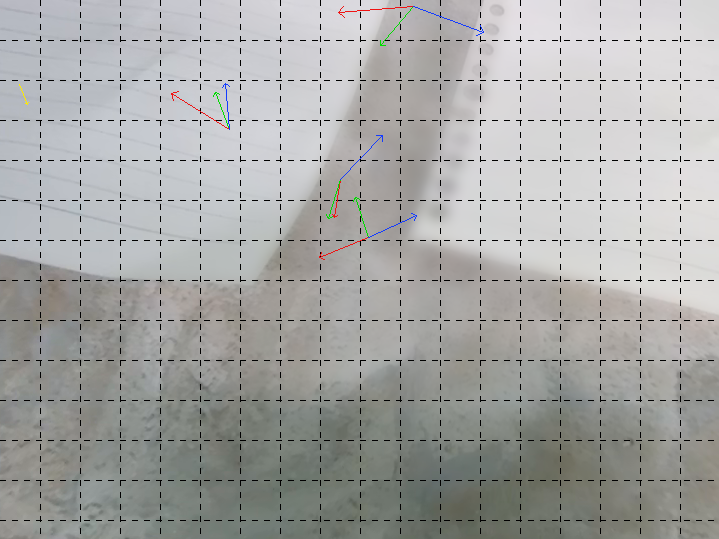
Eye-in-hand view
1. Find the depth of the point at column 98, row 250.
20.7 centimeters
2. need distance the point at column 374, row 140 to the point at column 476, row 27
5.8 centimeters
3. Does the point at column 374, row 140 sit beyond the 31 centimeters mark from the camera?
no
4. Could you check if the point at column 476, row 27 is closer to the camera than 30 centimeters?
yes
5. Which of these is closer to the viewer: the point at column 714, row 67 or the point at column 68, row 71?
the point at column 714, row 67
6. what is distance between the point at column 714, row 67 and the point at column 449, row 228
11.1 centimeters
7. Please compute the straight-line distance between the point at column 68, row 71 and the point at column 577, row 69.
16.7 centimeters
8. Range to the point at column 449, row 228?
19.3 centimeters
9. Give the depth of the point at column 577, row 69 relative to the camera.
21.6 centimeters
